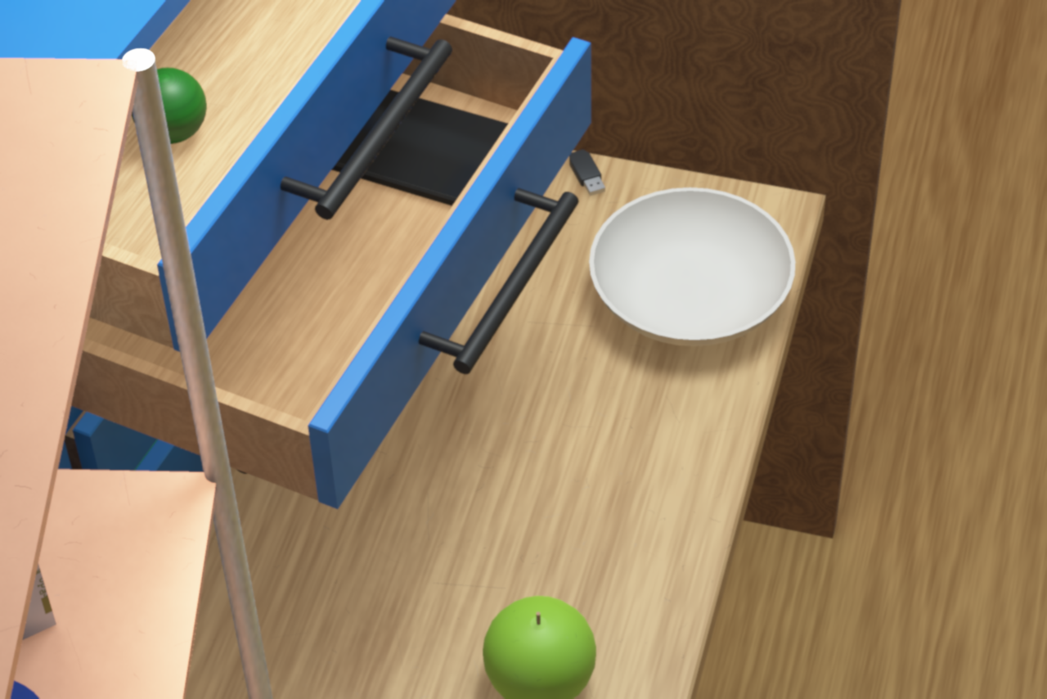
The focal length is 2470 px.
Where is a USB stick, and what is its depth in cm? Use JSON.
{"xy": [586, 172], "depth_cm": 177.4}
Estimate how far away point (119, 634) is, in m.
1.188
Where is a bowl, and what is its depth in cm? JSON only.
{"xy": [692, 266], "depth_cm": 171.8}
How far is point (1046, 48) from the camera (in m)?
3.010
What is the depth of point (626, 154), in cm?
220.1
